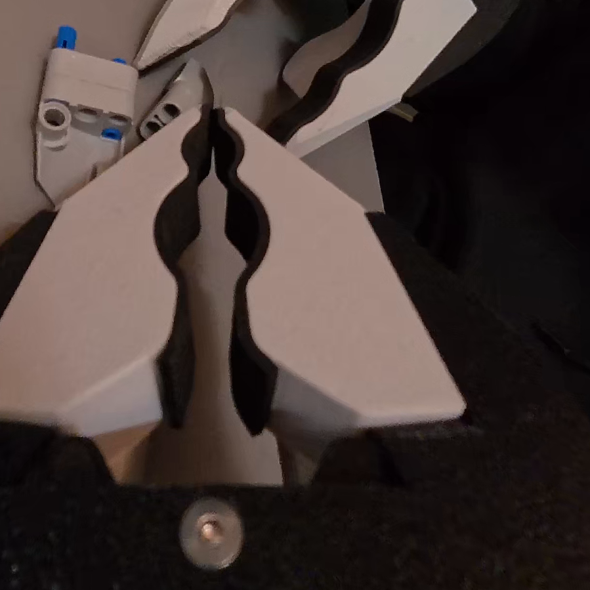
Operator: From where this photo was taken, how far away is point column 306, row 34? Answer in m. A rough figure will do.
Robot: About 0.24 metres.
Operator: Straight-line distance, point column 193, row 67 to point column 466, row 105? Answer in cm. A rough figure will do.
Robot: About 25 centimetres.
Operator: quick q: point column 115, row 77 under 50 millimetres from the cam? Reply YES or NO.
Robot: NO.
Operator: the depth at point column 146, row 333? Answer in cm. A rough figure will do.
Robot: About 7 centimetres.
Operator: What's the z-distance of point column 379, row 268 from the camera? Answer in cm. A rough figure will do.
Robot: About 9 centimetres.
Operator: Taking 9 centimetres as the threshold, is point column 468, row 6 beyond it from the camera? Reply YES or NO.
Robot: YES.
